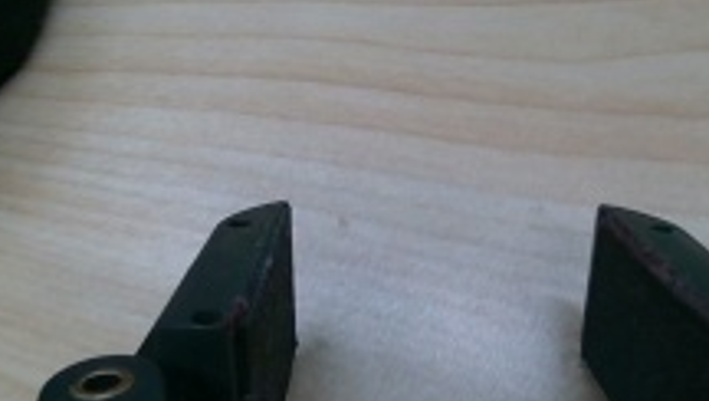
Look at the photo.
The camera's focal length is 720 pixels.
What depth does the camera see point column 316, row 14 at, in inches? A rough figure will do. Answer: It's roughly 6 inches from the lens.
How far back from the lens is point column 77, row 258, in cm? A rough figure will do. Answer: Somewhere near 13 centimeters.
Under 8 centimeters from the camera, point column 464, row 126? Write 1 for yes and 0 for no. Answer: 0
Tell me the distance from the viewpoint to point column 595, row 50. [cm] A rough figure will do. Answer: 14 centimeters.
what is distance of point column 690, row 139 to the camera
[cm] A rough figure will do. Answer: Somewhere near 13 centimeters.
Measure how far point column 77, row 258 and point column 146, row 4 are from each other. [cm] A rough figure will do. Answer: Best guess: 6 centimeters.
